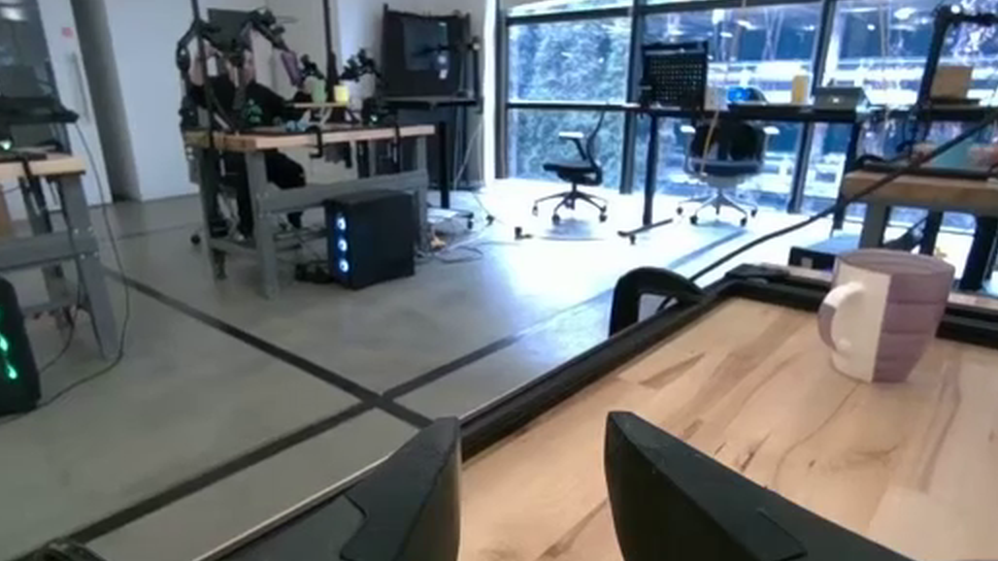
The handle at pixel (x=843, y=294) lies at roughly 20.7 inches from the camera.
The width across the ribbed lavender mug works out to 3.7 inches.
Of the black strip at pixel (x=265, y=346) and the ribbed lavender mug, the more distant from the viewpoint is the black strip.
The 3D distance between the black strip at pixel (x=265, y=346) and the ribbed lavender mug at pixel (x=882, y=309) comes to 98.8 inches.
